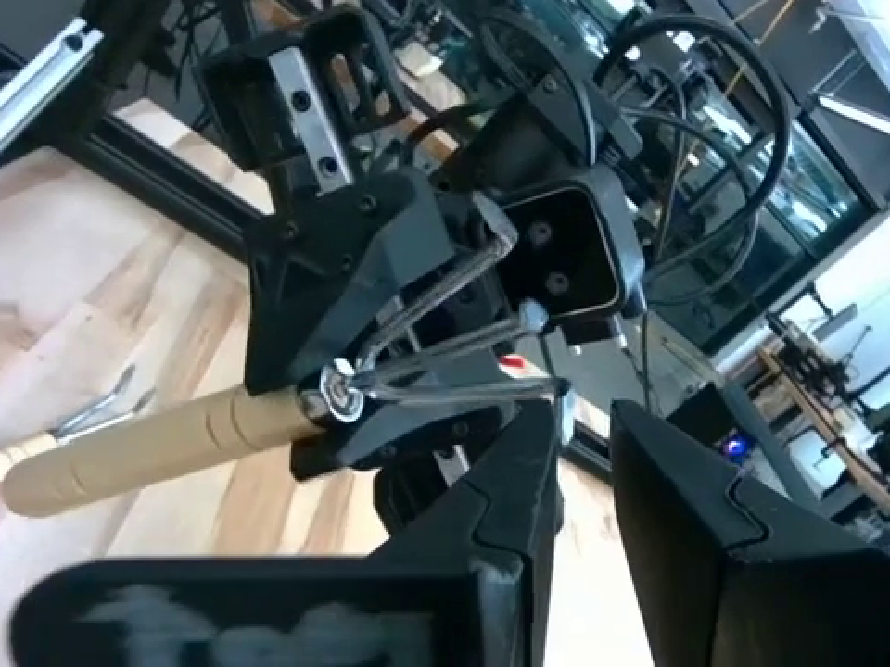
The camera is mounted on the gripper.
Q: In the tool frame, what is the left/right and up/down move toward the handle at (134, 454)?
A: Shift 0.120 m to the left and 0.033 m down.
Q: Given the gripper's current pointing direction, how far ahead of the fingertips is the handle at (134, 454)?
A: Around 0.044 m to go.
